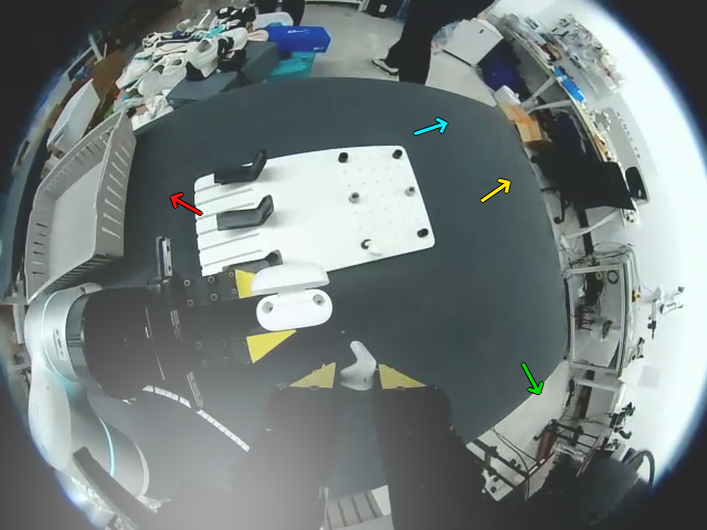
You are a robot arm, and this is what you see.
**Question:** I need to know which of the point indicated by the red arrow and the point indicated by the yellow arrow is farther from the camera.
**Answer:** point indicated by the yellow arrow

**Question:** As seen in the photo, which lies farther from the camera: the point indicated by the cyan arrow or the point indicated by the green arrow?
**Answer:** point indicated by the green arrow

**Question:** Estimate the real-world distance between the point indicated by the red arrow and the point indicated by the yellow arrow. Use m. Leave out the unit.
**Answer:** 0.583

